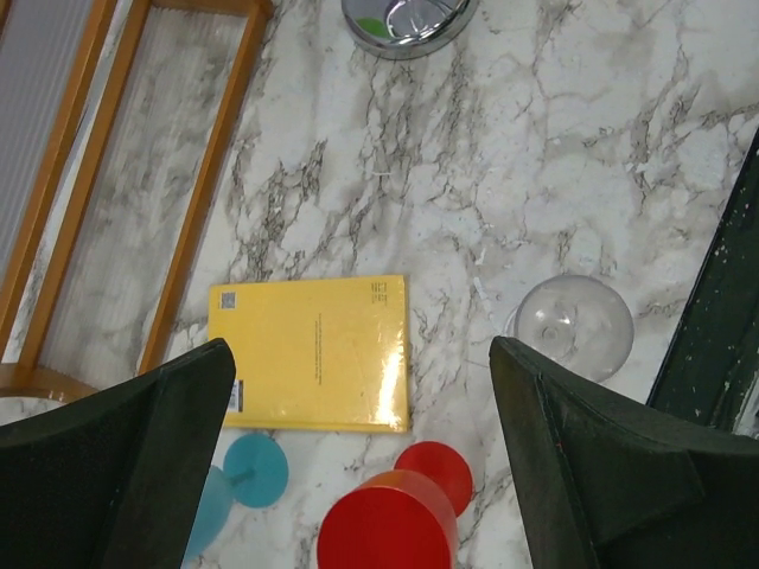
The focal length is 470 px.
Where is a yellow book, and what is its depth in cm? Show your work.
Pixel: (320, 350)
Endpoints: (307, 281), (310, 428)
Size in the image = sqrt((310 - 307)**2 + (428 - 281)**2) = 147 px
Actual size ~ 14.4 cm
Depth = focal length * actual size / size in the image = 470 * 14.4 / 147 = 46.0 cm
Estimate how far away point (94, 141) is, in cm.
56.1
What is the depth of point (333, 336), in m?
0.455
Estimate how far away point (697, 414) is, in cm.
37.9
